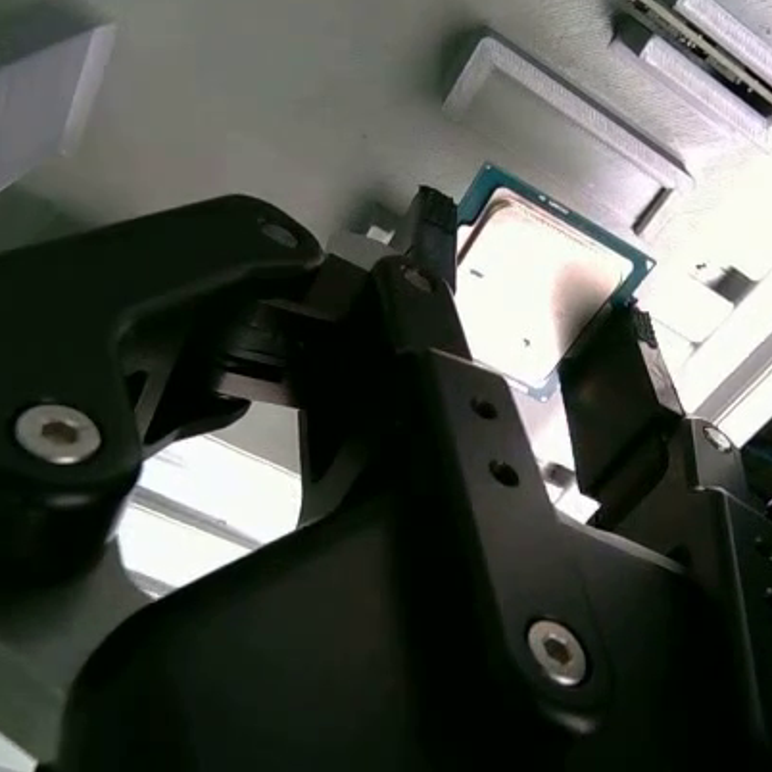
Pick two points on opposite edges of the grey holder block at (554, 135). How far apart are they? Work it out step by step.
True size ≈ 5.5 cm
Edges: (459, 73), (666, 208)
Size in pixels = sqrt((666 - 459)^2 + (208 - 73)^2) = 247 px
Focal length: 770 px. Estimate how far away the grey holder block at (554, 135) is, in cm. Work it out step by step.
Distance = focal length * true size / size in pixels = 770 * 5.5 / 247 = 17.1 cm
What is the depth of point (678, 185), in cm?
17.2
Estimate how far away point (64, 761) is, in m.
0.054
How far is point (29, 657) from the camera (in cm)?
6.1
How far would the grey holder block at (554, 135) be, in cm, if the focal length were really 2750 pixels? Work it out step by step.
Distance = focal length * true size / size in pixels = 2750 * 5.5 / 247 = 61.2 cm
